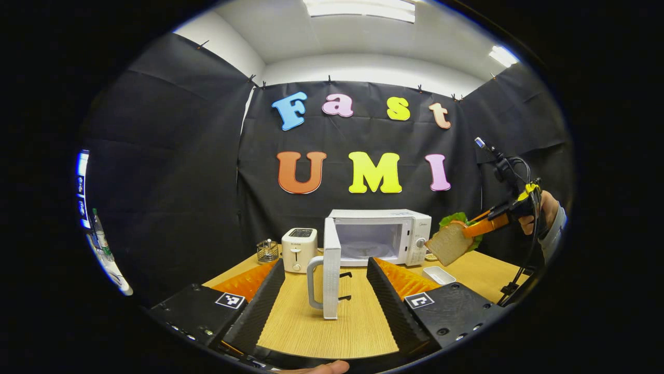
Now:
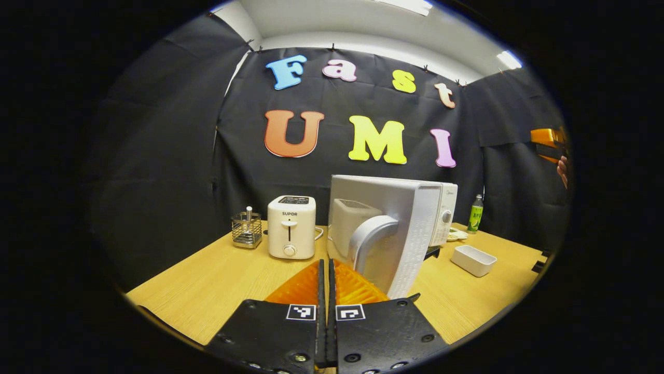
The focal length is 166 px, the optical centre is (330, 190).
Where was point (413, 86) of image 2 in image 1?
[407, 112]
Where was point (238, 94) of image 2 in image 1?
[251, 135]
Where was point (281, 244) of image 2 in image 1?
[291, 263]
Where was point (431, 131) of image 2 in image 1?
[426, 157]
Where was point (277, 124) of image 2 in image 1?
[287, 165]
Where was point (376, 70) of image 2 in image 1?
[371, 101]
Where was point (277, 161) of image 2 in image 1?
[289, 197]
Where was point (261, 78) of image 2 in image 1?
[269, 118]
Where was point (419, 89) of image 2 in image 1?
[414, 114]
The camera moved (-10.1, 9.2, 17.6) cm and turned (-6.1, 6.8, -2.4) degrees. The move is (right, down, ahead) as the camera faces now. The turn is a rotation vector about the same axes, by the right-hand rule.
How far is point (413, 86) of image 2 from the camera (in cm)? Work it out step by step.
Match in image 1: (407, 112)
Lens distortion: too large to triangulate
Depth by eye: about 88.2 cm
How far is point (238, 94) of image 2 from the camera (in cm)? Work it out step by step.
Match in image 1: (251, 135)
Lens distortion: too large to triangulate
Depth by eye: about 72.8 cm
